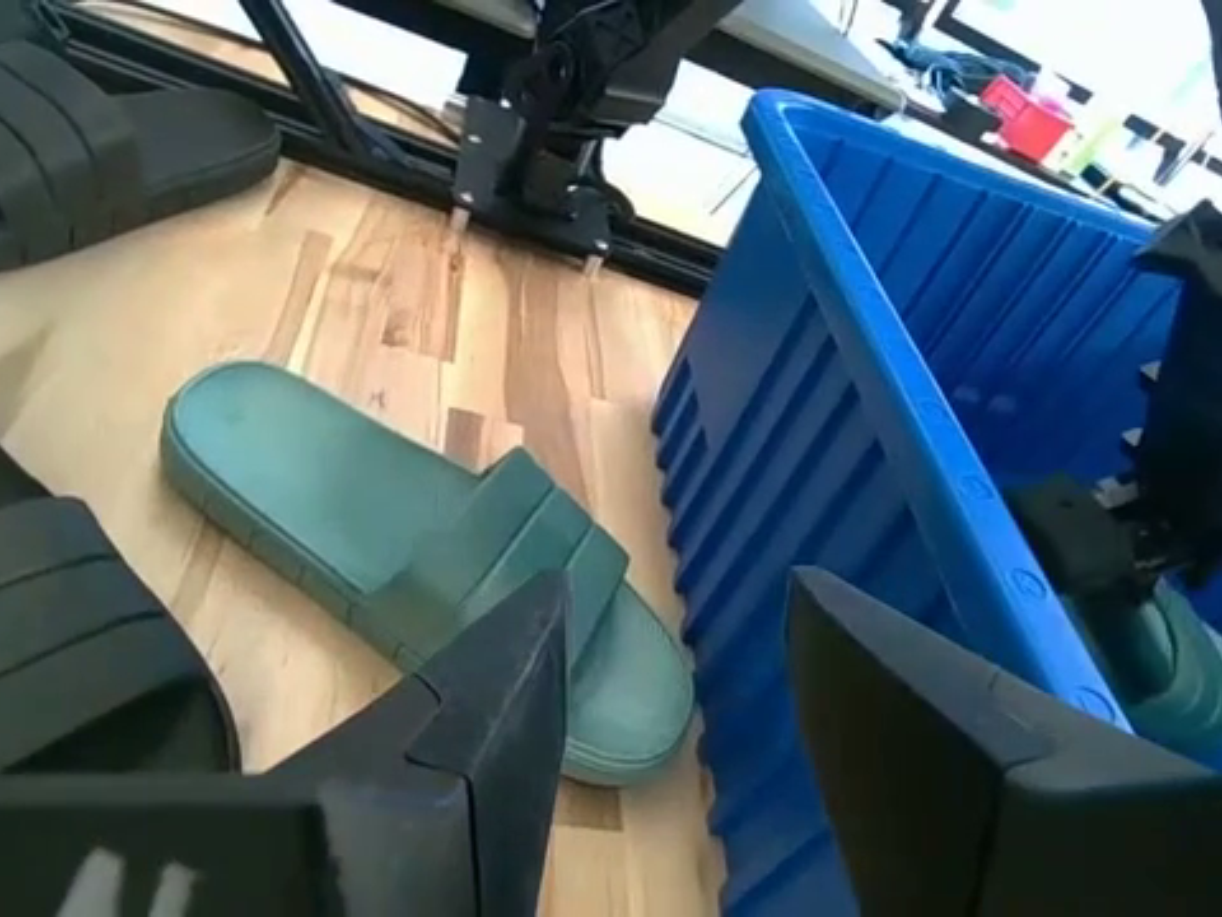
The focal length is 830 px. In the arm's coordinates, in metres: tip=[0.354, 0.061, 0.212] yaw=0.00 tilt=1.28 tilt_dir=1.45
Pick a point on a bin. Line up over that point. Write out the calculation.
Bin: pixel (920, 472)
Going straight down, the gripper lands: below the picture
Offset right in the picture ≈ 0.088 m
Offset up in the picture ≈ 0.098 m
Picture right, in the arm's axes = (cos(yaw), sin(yaw)) = (cos(0.00), sin(0.00)) = (1.000, 0.000)
Picture up, in the arm's axes = (-sin(yaw), cos(yaw)) = (0.000, 1.000)
Move = offset right * picture right + offset up * picture up = 0.088 * (1.000, 0.000) + 0.098 * (0.000, 1.000) = (0.088, 0.098) m
Goal = tip + move = (0.354, 0.061) + (0.088, 0.098) = (0.442, 0.159) m
Length of the move = sqrt(0.088^2 + 0.098^2) = 0.132 m
Lined up before moving (within 0.02 m)? 0.132 >= 0.02, so no
